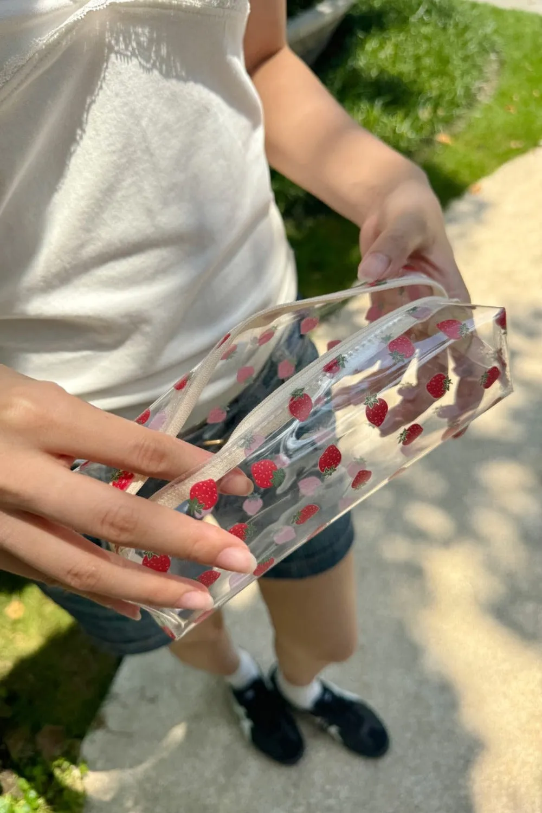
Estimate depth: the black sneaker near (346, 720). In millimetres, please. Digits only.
1442
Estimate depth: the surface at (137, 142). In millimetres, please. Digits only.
833
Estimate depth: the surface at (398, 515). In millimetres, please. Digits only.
1730
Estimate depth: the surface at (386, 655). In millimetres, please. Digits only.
1545
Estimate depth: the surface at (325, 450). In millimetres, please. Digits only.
880
